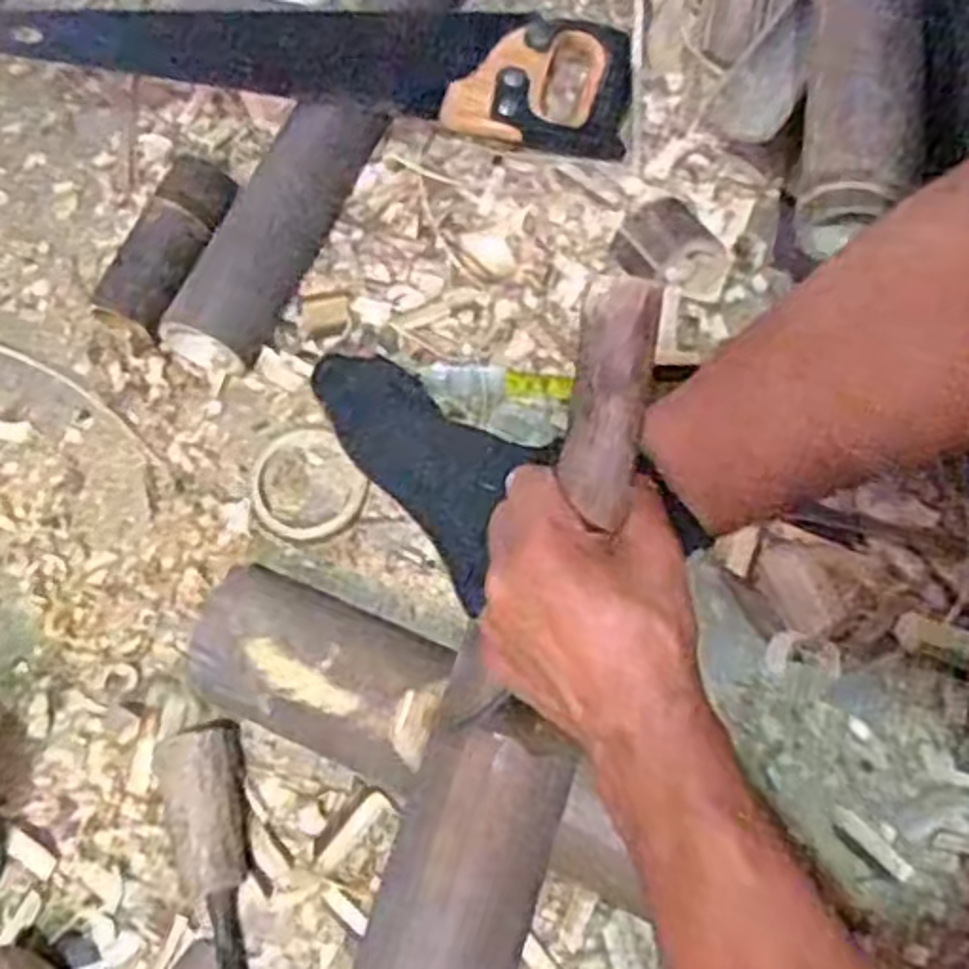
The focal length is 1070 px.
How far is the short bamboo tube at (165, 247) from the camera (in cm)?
75.3
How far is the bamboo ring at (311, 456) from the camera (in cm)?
69.2
